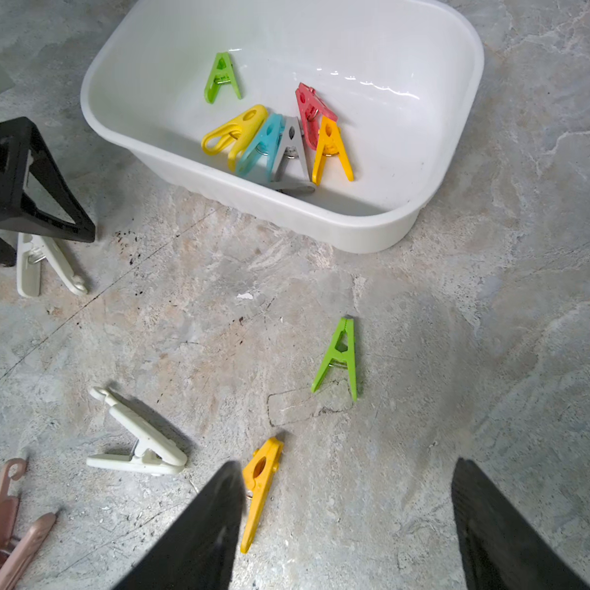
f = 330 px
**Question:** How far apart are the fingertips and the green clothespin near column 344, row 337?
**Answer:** about 12.8 cm

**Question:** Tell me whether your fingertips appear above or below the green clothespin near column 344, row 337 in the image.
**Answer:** below

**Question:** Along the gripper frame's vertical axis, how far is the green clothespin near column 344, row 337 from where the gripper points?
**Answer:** down by 3.7 cm

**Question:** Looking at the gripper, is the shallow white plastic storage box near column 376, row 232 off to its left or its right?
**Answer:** right

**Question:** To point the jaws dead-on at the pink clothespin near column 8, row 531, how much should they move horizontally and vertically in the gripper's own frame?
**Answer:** left by 20.1 cm, then down by 12.1 cm

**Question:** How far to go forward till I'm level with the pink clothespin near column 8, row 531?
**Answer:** about 5.4 cm

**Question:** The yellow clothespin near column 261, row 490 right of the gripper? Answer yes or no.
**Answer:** no

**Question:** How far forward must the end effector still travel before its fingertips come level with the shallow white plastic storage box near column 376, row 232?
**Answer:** about 11.8 cm

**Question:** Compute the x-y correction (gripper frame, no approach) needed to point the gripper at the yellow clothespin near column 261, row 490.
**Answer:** left by 4.6 cm, then down by 9.2 cm

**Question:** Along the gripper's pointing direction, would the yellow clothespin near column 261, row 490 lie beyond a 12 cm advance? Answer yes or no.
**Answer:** no

